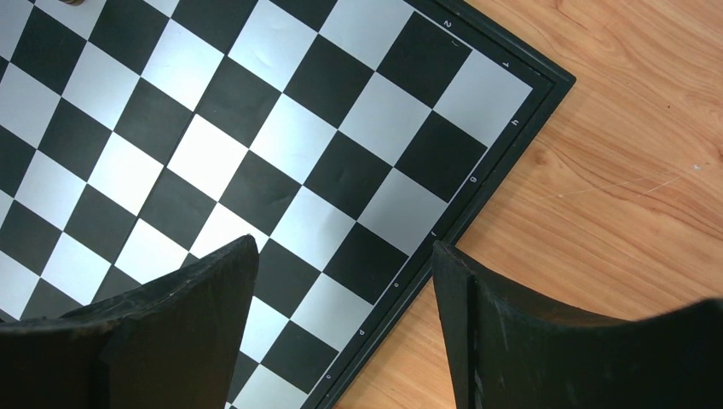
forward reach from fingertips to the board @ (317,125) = 2.9 inches
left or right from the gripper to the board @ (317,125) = left
